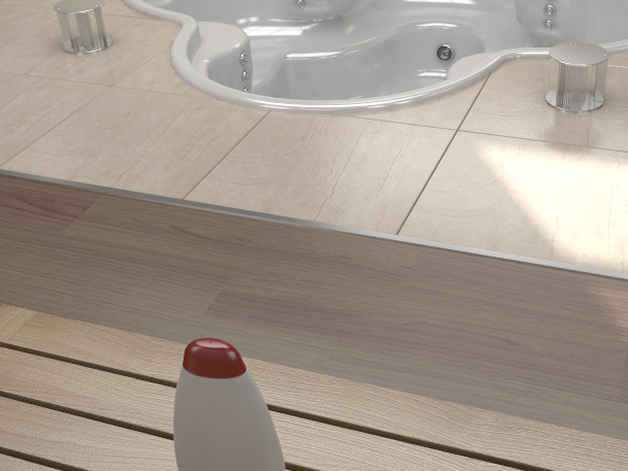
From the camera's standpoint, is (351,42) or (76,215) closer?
(76,215)

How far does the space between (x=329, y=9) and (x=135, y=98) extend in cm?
146

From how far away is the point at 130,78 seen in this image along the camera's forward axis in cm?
263

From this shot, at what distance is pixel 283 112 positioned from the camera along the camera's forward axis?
238 cm

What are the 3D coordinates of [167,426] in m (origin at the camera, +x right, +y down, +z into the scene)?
(-0.20, 0.26, 1.28)

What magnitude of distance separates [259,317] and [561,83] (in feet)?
3.54

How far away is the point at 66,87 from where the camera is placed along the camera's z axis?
103 inches

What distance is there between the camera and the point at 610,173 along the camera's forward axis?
202cm

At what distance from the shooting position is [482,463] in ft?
3.86

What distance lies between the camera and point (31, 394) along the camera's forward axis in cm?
135

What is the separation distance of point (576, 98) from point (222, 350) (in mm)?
1585

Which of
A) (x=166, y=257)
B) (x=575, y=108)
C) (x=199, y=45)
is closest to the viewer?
(x=166, y=257)

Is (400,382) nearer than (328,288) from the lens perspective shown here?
Yes

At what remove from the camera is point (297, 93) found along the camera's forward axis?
12.5ft

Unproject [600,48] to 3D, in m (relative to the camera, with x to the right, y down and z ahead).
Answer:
(0.73, -0.48, 2.28)

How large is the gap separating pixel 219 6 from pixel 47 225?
6.61 ft

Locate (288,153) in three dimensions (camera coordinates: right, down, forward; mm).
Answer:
(-61, -198, 2197)

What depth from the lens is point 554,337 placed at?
5.17 feet

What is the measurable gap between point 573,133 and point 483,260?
59 centimetres

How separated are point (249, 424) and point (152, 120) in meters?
1.51

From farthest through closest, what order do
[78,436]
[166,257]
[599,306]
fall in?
1. [166,257]
2. [599,306]
3. [78,436]

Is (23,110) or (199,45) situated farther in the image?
(199,45)

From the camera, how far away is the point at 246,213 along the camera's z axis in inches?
77.8
